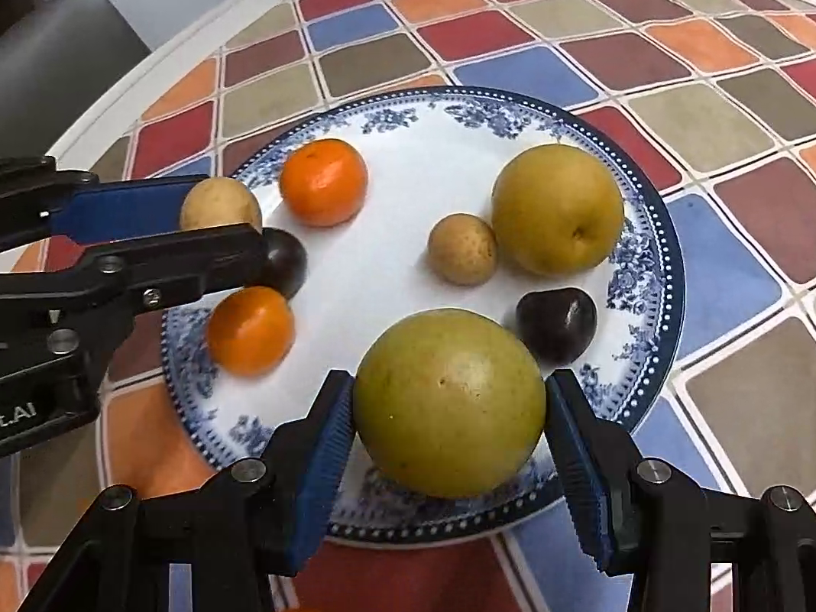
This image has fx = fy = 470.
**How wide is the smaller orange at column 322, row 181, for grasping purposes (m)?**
0.04 meters.

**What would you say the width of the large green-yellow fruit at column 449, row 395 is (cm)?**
5 centimeters.

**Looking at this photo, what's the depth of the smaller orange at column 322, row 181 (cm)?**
19 centimeters.

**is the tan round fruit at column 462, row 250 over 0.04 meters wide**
No.

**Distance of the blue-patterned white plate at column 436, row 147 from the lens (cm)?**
23 centimeters.

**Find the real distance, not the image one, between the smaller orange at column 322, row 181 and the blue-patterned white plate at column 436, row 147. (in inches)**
3 inches.

